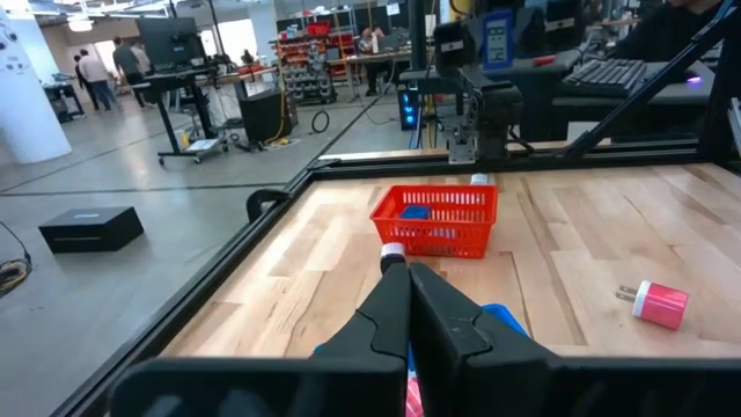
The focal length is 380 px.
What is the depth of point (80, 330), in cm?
174.0
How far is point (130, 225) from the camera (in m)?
2.55
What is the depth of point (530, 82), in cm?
90.9
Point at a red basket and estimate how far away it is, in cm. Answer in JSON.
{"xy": [452, 235], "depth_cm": 44.8}
